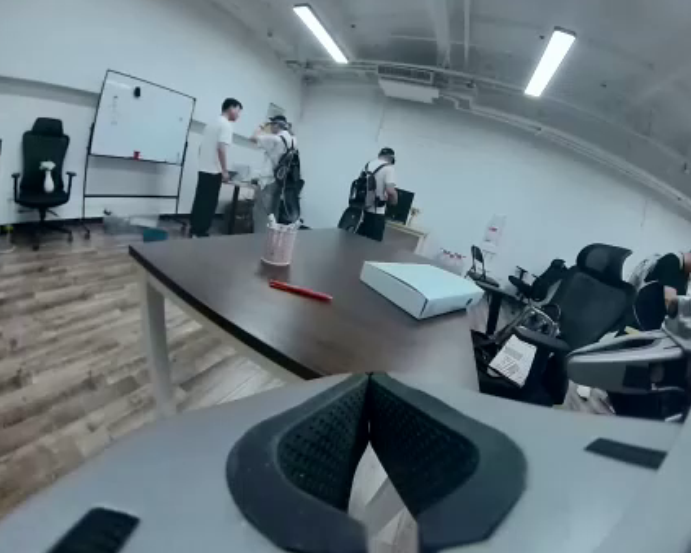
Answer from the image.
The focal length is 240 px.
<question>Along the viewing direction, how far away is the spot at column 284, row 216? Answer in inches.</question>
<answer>Around 125.8 in.</answer>
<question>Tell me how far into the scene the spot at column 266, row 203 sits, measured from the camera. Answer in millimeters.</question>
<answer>Around 2946 mm.</answer>
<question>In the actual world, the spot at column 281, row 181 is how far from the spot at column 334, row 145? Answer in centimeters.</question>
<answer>Around 219.1 cm.</answer>
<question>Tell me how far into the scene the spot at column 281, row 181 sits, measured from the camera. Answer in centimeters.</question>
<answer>Around 285.6 cm.</answer>
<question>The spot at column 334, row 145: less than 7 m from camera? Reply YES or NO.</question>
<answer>YES.</answer>
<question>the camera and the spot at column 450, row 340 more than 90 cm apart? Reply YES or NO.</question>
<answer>NO.</answer>
